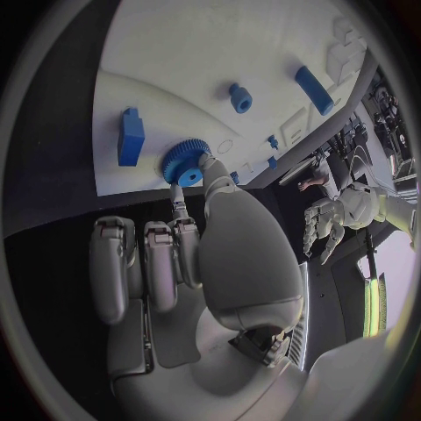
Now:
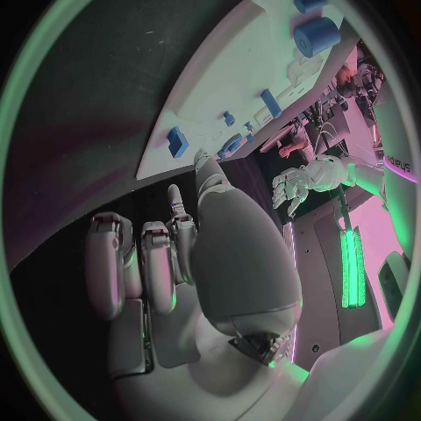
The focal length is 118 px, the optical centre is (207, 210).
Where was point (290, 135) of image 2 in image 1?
[311, 168]
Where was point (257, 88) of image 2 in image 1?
[297, 47]
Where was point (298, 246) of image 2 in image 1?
[313, 288]
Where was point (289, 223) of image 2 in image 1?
[305, 263]
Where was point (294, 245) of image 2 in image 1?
[308, 287]
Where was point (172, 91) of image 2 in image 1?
moved
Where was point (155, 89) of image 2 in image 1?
moved
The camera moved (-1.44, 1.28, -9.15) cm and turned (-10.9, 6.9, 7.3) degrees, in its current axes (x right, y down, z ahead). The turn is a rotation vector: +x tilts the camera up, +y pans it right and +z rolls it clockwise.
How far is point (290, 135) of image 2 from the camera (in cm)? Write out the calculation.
Match in image 1: (311, 168)
Lens distortion: too large to triangulate
Estimated depth ≈ 136.5 cm
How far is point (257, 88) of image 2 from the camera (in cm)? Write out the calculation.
Match in image 1: (297, 47)
Lens distortion: too large to triangulate
Estimated depth ≈ 12.0 cm
